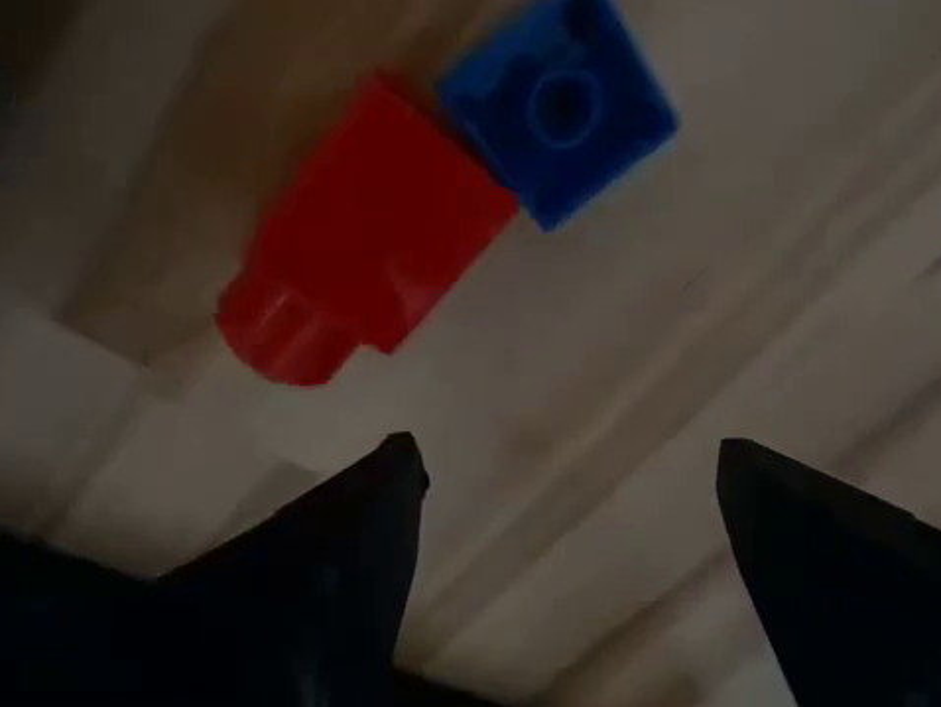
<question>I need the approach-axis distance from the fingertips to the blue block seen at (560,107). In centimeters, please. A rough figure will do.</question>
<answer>approx. 2 centimeters</answer>
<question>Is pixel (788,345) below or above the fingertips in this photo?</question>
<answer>above</answer>
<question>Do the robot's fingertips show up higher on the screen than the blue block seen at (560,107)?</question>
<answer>no</answer>
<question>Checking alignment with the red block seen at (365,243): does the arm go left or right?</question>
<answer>left</answer>
